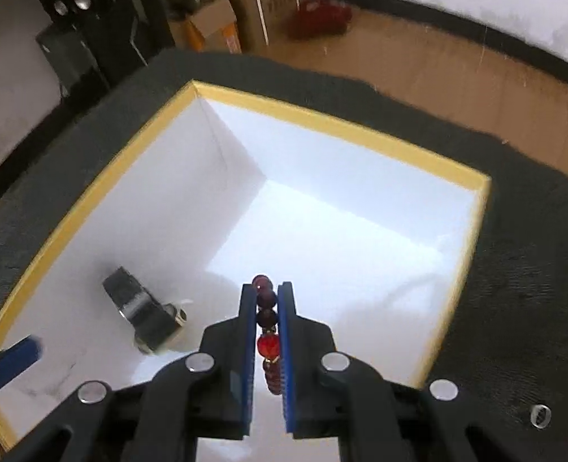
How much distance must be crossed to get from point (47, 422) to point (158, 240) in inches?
10.54

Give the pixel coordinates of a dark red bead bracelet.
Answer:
(266, 327)

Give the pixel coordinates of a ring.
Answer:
(540, 415)

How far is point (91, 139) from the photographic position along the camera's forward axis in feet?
1.357

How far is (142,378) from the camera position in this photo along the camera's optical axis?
25.5 centimetres

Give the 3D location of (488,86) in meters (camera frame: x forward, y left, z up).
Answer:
(1.014, -0.743, 0.503)

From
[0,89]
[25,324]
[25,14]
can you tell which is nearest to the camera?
[25,324]

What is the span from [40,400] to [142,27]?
102.4 centimetres

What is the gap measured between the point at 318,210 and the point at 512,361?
22.2 centimetres

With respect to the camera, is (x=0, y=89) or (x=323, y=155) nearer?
(x=323, y=155)

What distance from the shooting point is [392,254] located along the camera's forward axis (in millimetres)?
284

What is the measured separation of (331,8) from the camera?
118.3 centimetres

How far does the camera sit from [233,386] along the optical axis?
0.254ft

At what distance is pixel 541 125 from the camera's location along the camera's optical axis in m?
0.908

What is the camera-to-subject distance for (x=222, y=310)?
0.280m

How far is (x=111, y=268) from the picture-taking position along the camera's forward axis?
0.268m

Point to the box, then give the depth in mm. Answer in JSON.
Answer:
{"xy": [469, 231], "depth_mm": 179}

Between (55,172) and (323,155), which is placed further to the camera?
(55,172)

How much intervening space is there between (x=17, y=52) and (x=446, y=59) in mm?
1576

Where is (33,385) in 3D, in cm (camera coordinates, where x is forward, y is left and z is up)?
(22.1, 21.3, -13.9)
